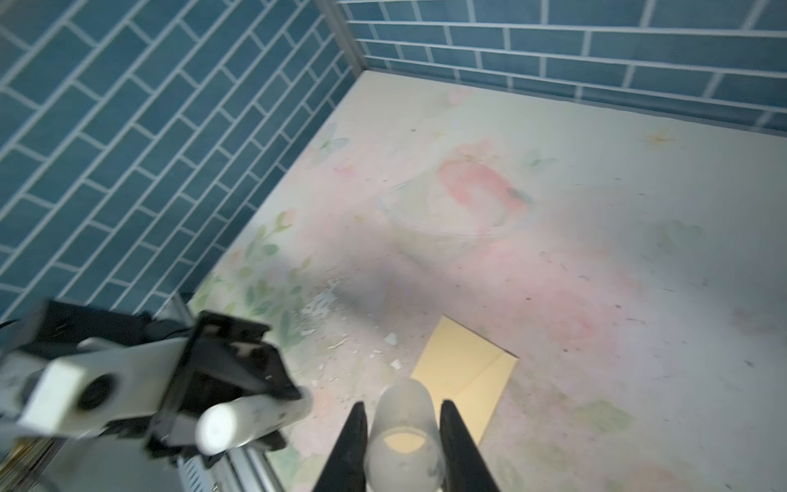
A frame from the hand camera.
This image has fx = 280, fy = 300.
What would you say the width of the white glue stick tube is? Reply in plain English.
2.4 cm, roughly.
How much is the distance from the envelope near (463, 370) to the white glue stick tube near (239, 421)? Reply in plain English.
Around 27.3 cm.
